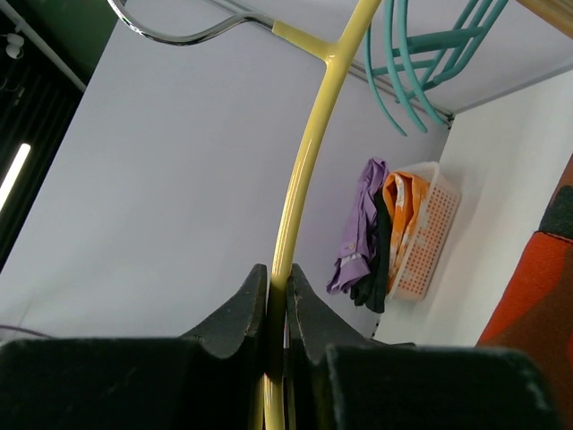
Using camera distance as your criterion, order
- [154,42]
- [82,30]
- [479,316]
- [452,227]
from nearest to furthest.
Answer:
[479,316], [452,227], [154,42], [82,30]

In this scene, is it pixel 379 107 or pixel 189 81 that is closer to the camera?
pixel 189 81

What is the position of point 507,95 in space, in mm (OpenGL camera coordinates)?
(519, 288, -815)

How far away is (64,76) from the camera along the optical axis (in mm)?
2700

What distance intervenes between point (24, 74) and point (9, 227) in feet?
3.705

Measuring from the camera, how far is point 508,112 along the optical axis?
786mm

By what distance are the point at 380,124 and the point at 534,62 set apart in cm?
39.2

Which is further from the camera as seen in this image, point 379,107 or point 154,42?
point 379,107

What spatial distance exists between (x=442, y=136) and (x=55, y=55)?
2.616 meters

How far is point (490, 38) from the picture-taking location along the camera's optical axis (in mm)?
705

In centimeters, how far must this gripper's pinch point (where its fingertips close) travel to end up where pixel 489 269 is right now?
65.6

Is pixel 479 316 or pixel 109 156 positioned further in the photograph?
pixel 109 156

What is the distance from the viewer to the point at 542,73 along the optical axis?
73.7 cm

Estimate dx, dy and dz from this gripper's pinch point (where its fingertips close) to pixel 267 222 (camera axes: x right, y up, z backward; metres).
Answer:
(-0.049, 0.008, -0.812)

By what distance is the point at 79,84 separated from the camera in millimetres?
2809

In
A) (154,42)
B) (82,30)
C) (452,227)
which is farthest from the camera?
(82,30)

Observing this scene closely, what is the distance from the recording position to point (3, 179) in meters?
2.464

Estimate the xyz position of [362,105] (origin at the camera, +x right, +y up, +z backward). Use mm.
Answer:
(219, 326, -1011)

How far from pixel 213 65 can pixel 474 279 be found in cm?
80.1

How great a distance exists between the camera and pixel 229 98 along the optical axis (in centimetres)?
92.7

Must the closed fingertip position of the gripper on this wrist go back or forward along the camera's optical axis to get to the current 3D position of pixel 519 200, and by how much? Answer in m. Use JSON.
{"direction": "forward", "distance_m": 0.514}

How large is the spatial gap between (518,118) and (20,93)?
2.857 meters

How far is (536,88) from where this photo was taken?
732 mm

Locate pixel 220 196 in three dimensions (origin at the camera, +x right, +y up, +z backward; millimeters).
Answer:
(-174, 57, -931)

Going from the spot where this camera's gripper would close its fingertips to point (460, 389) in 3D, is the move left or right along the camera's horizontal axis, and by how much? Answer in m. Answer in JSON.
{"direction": "right", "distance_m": 0.019}

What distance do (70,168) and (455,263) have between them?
92.9 cm

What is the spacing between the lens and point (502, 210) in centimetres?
69.0
